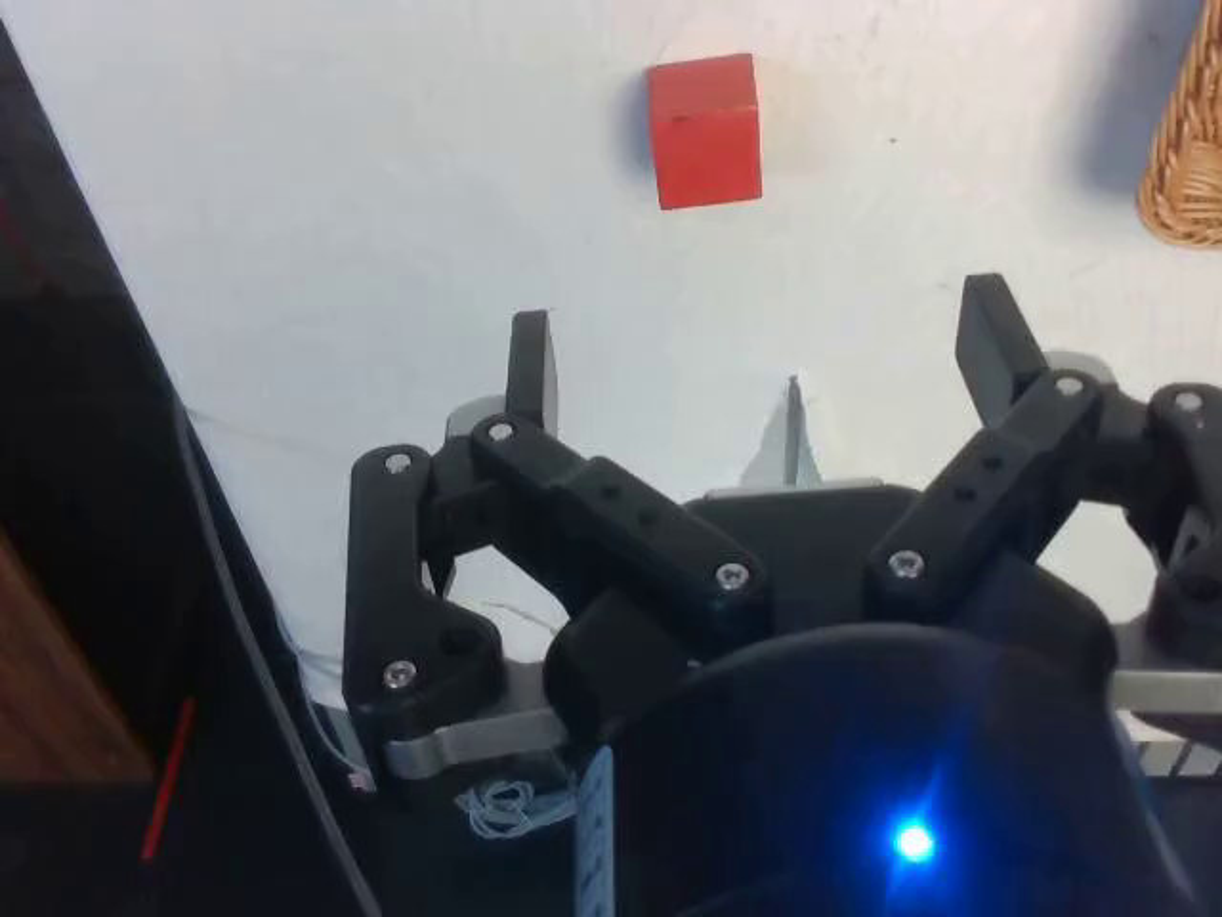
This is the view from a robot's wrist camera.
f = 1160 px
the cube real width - 50 mm
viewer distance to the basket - 534 mm
